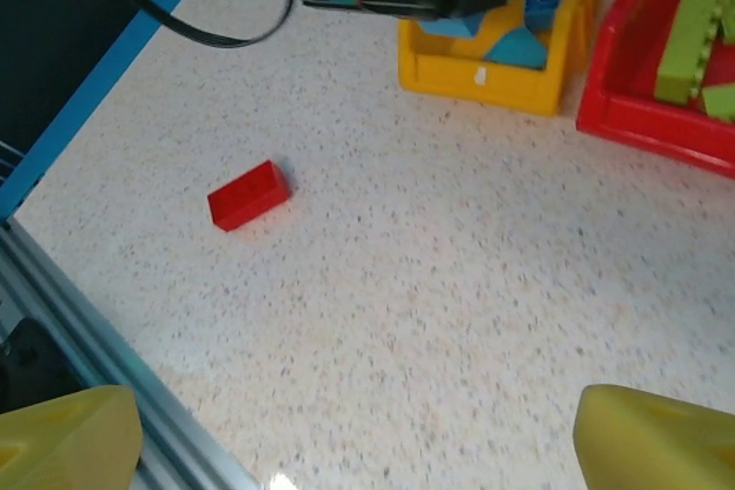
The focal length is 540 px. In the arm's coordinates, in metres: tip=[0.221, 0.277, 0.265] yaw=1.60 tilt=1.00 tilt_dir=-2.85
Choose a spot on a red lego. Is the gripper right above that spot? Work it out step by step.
Red lego: pixel (260, 189)
Going straight down, the gripper lands at: (532, 471)
Gap right in the picture ≈ -0.173 m
Gap up in the picture ≈ 0.208 m
Picture right, in the arm's axes = (cos(yaw), sin(yaw)) = (cos(1.60), sin(1.60)) = (-0.029, 1.000)
Picture up, in the arm's axes = (-sin(yaw), cos(yaw)) = (-1.000, -0.029)
Move = gap right × picture right + gap up × picture up = -0.173 × (-0.029, 1.000) + 0.208 × (-1.000, -0.029) = (-0.203, -0.179) m
New position = tip + move = (0.221, 0.277) + (-0.203, -0.179) = (0.018, 0.098) m
Distance to move = √((-0.203)² + (-0.179)²) = 0.271 m
Lined up (within 0.02 m)? 0.271 ≥ 0.02, so no
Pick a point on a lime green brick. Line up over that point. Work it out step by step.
Lime green brick: pixel (681, 68)
Going straight down, the gripper lands at: (532, 471)
Gap right in the picture ≈ 0.126 m
Gap up in the picture ≈ 0.213 m
Picture right, in the arm's axes = (cos(yaw), sin(yaw)) = (cos(1.60), sin(1.60)) = (-0.029, 1.000)
Picture up, in the arm's axes = (-sin(yaw), cos(yaw)) = (-1.000, -0.029)
Move = gap right × picture right + gap up × picture up = 0.126 × (-0.029, 1.000) + 0.213 × (-1.000, -0.029) = (-0.217, 0.120) m
New position = tip + move = (0.221, 0.277) + (-0.217, 0.120) = (0.004, 0.397) m
Distance to move = √((-0.217)² + 0.120²) = 0.248 m
Already lined up (within 0.02 m)? 0.248 ≥ 0.02, so no
